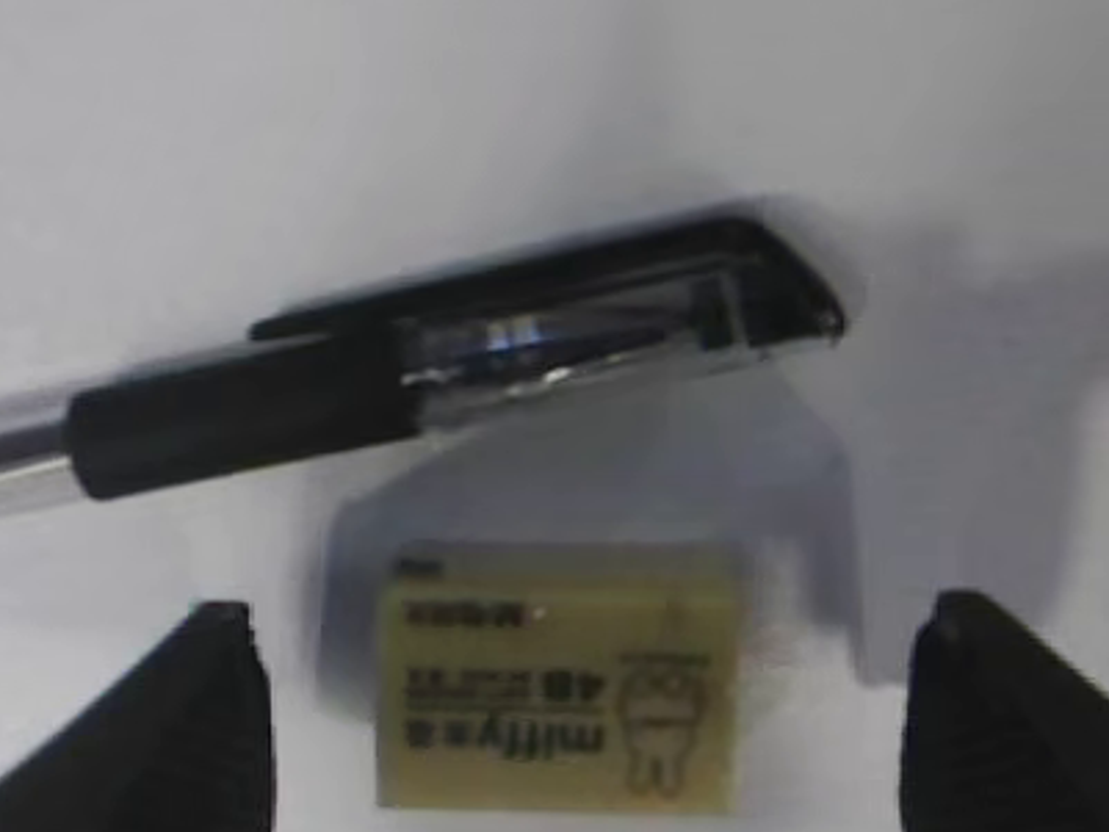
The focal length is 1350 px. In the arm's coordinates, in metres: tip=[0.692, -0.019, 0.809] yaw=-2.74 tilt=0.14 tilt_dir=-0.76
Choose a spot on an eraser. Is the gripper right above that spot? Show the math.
Eraser: at (565, 678)
Spot straight below the gripper: (579, 636)
Gap right in the image ≈ -0.001 m
Gap up in the image ≈ -0.003 m
Image right, in the arm's axes = (cos(yaw), sin(yaw)) = (cos(-2.74), sin(-2.74)) = (-0.920, -0.391)
Image up, in the arm's axes = (-sin(yaw), cos(yaw)) = (0.391, -0.920)
Move = gap right · image right + gap up · image up = -0.001 · (-0.920, -0.391) + (-0.003) · (0.391, -0.920) = (0.000, 0.003) m
Target = tip + move = (0.692, -0.019) + (0.000, 0.003) = (0.692, -0.016) m
Length of the move = √(0.000² + 0.003²) = 0.003 m
Lined up (within 0.02 m)? 0.003 < 0.02, so yes
